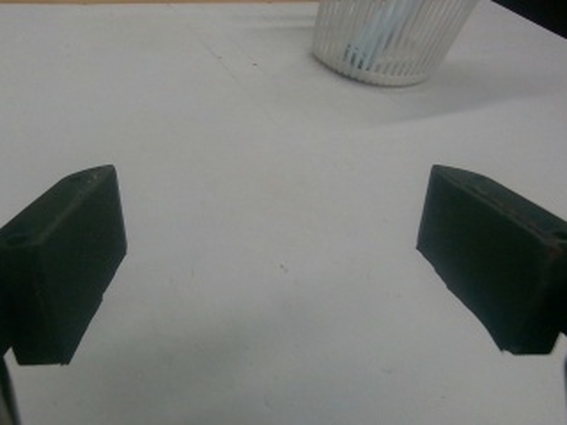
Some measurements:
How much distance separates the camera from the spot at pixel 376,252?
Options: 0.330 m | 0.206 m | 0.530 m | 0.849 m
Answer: 0.206 m
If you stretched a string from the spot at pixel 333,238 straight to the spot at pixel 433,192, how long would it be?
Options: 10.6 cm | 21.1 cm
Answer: 10.6 cm
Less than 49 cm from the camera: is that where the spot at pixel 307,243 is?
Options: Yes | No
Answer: Yes
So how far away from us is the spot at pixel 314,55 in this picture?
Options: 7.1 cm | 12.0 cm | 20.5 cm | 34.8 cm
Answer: 34.8 cm
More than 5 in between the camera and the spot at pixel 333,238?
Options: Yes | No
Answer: Yes
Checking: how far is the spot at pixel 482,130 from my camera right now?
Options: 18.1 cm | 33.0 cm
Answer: 33.0 cm
